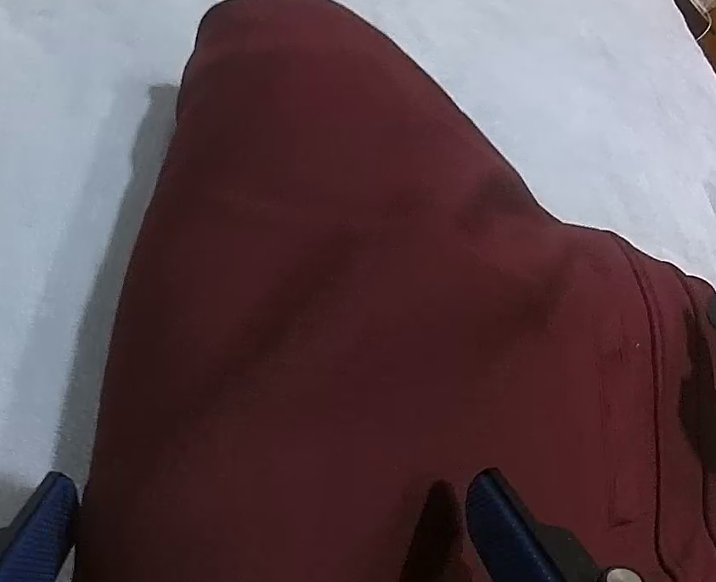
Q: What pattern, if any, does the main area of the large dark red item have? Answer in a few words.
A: Plain, no pattern
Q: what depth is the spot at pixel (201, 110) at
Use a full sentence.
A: The camera is separated from the spot at pixel (201, 110) by 6.3 inches.
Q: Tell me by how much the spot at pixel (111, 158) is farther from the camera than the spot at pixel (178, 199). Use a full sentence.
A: The spot at pixel (111, 158) sits deeper in the scene than the spot at pixel (178, 199), by 1.9 inches.
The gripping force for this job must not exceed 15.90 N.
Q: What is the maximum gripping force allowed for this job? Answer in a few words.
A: 15.90 N
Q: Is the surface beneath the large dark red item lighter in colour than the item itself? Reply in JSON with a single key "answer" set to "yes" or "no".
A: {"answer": "yes"}
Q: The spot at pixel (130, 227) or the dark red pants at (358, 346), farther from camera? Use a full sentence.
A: Ranking the spot at pixel (130, 227) and the dark red pants at (358, 346) by depth, the farther comes out as the spot at pixel (130, 227).
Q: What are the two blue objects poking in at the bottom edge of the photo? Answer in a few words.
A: Gripper fingers
